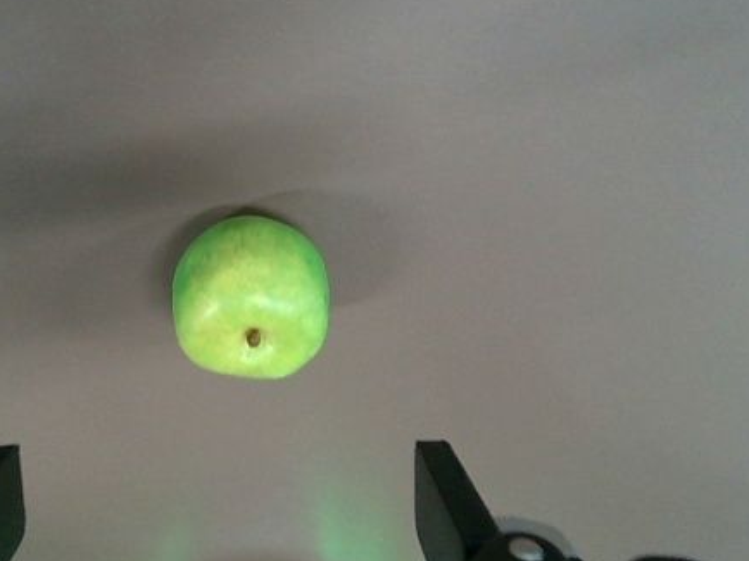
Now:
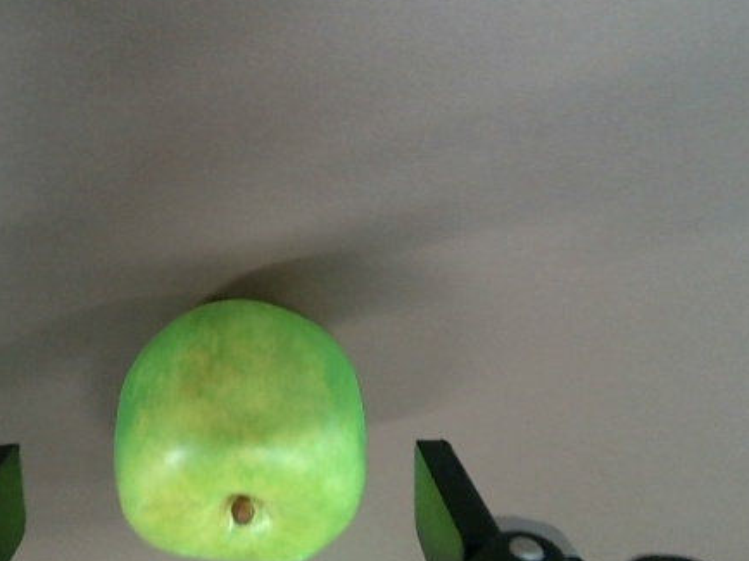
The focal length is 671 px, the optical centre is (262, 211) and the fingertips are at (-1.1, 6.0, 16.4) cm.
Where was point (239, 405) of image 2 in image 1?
[253, 272]
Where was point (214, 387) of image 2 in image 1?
[239, 261]
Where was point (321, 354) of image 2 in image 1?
[303, 246]
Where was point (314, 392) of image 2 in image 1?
[298, 267]
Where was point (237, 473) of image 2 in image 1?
[252, 311]
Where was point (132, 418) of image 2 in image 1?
[187, 282]
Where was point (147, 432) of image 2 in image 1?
[198, 289]
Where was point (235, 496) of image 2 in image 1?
[250, 329]
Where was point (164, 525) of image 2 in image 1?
[207, 346]
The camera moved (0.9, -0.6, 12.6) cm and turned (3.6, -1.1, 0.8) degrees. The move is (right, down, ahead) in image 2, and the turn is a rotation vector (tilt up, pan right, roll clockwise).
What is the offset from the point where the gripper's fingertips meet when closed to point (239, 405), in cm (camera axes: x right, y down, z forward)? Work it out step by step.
In image 1: (253, 272)
Lens distortion: small
Without the rotation = (253, 272) rotated by (-3.6, 1.1, -0.8) degrees = (267, 315)
Disparity in y = 315 - 405 = -90 px
Pixels from centre = 315 - 211 = 104 px
Depth = (focal length × move down - pixels from centre × move ahead) / disparity = (671 × (-0.6) - 104 × 12.6) / (-90) = (-402.6 - 1310.4) / (-90) = -1713 / (-90) = 19.0 cm
Right of the camera = (x - centre x) × depth / focal length = (239 - 262) × 19.0 / 671 = -0.7 cm
Down from the camera = (y - centre y) × depth / focal length = (405 - 211) × 19.0 / 671 = 5.5 cm
From the fingertips = (right, down, depth) - fingertips = (-0.7, 5.5, 19.0) - (-1.1, 6.0, 16.4) = (0.4, -0.5, 2.6) cm
If I closed now, would that point be between the fingertips? no
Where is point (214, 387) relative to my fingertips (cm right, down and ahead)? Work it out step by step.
In image 1: (239, 261)
Lens distortion: small
Without the rotation = (239, 261) rotated by (-3.6, 1.1, -0.8) degrees = (253, 304)
Disparity in y = 304 - 387 = -83 px
Pixels from centre = 304 - 211 = 93 px
Depth = (focal length × move down - pixels from centre × move ahead) / disparity = (671 × (-0.6) - 93 × 12.6) / (-83) = (-402.6 - 1171.8) / (-83) = -1574.4 / (-83) = 19.0 cm
Right of the camera = (x - centre x) × depth / focal length = (214 - 262) × 19.0 / 671 = -1.4 cm
Down from the camera = (y - centre y) × depth / focal length = (387 - 211) × 19.0 / 671 = 5.0 cm
From the fingertips = (right, down, depth) - fingertips = (-1.4, 5.0, 19.0) - (-1.1, 6.0, 16.4) = (-0.3, -1.0, 2.6) cm
If I closed now, would that point be between the fingertips? no
